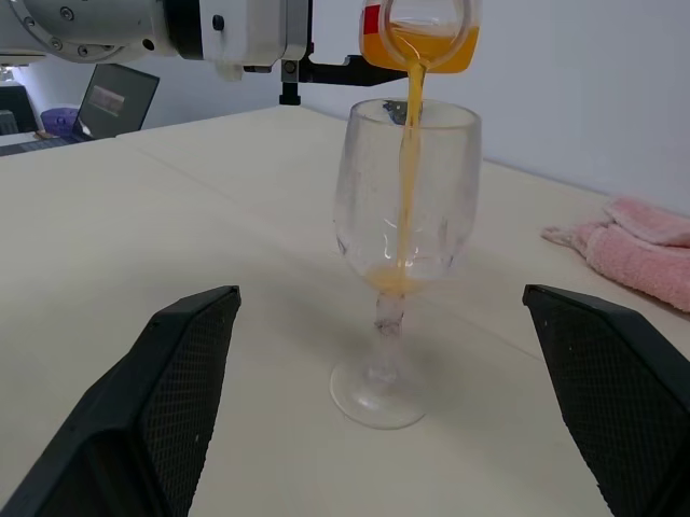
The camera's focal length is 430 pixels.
Could you estimate how far the spot at [71, 27] is from the camera, in mm? Number only.

215

The spot at [408, 447] vs the spot at [245, 60]: how much deeper into the scene is the first, in mm? Number only.

52

For my depth test, please say which of the spot at [428, 406] and the spot at [654, 486] is the farther object.

spot at [428, 406]

Based on this photo, what's the distance between the spot at [654, 486] and the spot at [428, 406], in mm? Number only.

209

